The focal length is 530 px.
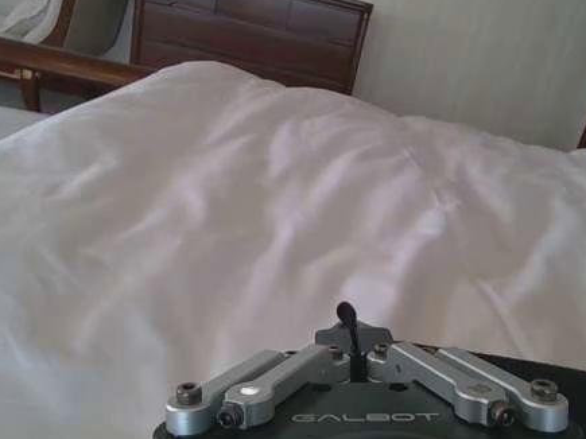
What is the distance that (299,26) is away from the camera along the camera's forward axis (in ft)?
8.650

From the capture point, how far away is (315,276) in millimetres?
424

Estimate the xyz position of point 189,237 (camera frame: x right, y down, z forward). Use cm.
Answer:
(-8.3, 1.5, 43.2)

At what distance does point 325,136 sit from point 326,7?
1.990 m

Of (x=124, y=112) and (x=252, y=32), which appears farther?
(x=252, y=32)

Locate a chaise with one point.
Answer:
(8, 2)

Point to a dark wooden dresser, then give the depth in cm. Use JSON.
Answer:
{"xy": [252, 20], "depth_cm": 263.1}

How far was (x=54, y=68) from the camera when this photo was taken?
1.299 meters

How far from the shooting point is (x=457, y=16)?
3049mm

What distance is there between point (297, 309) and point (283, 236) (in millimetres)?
116

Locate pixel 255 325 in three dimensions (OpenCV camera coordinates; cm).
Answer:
(-2.5, 7.0, 35.4)

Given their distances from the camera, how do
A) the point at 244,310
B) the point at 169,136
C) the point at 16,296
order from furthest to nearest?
the point at 169,136
the point at 244,310
the point at 16,296

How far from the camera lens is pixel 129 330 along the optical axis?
1.040 ft

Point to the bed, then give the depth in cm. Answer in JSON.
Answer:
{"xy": [291, 210], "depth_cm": 54.2}

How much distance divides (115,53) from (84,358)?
3069 millimetres

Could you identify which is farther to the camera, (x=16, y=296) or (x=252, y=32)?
(x=252, y=32)

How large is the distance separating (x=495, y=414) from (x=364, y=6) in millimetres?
2716

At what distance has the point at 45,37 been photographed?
7.980 feet

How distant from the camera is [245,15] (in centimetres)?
262.4

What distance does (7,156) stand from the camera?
1.597ft
